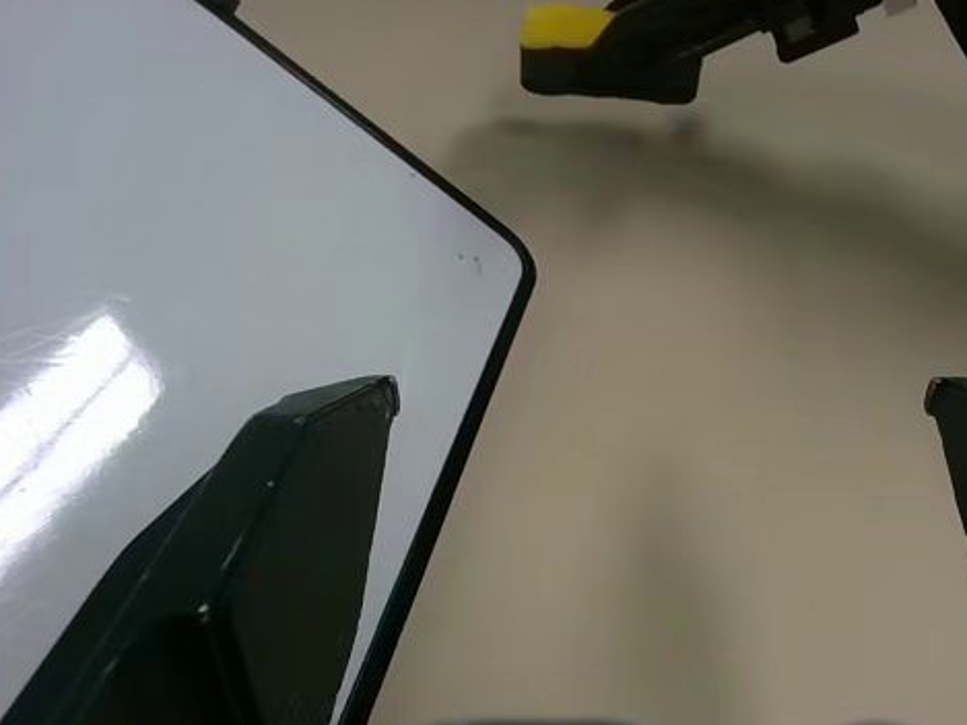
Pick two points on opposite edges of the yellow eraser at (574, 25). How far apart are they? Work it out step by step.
True size ≈ 3.2 cm
Edges: (522, 25), (605, 25)
Apparent size = 605 - 522 = 83 px
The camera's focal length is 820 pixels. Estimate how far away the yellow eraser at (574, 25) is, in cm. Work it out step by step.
Depth = focal length × true size / apparent size = 820 × 3.2 / 83 = 31.6 cm
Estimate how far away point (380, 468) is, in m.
0.100
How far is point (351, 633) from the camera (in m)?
0.088
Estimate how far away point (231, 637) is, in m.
0.060
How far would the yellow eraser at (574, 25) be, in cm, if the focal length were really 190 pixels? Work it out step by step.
Depth = focal length × true size / apparent size = 190 × 3.2 / 83 = 7.3 cm
